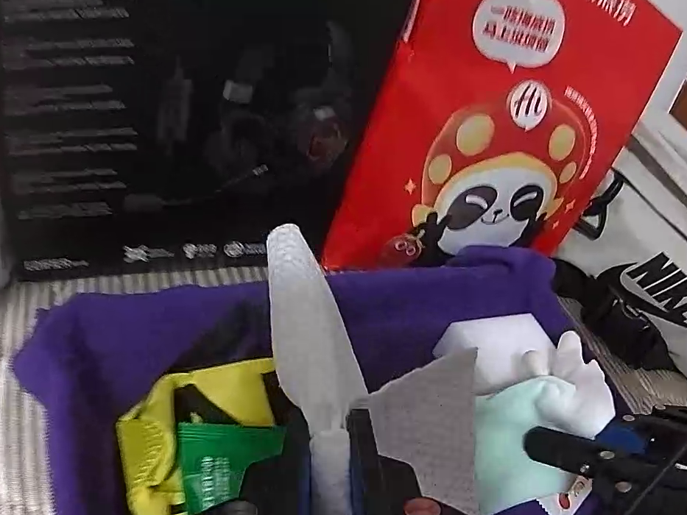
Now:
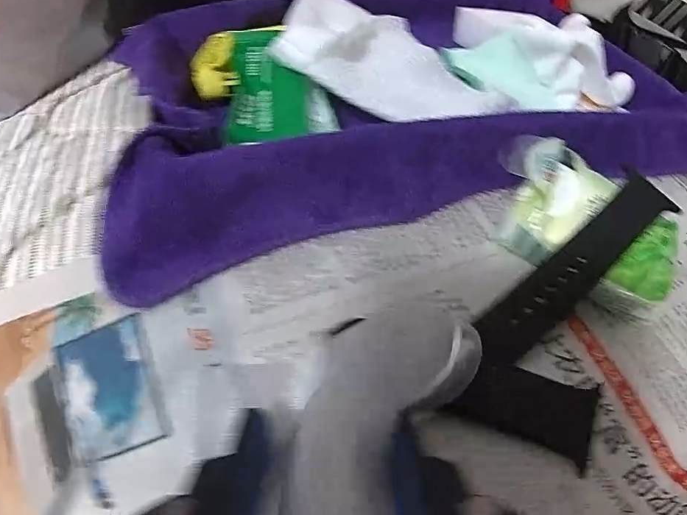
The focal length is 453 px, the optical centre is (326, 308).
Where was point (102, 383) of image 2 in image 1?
out of view
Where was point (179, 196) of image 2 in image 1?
out of view
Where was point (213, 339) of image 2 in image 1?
out of view
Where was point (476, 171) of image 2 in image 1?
out of view
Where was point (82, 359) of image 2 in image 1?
out of view
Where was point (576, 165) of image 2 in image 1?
out of view
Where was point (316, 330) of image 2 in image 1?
out of view
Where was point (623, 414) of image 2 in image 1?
out of view
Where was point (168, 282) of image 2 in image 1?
out of view
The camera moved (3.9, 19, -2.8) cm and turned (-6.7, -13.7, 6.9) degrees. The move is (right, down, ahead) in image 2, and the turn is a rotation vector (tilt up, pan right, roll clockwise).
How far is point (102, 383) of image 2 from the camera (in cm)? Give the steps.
In image 1: out of view, so can't triangulate
Estimated depth ≈ 13.6 cm
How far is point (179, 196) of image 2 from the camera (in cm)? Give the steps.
In image 1: out of view, so can't triangulate
Estimated depth ≈ 14.4 cm
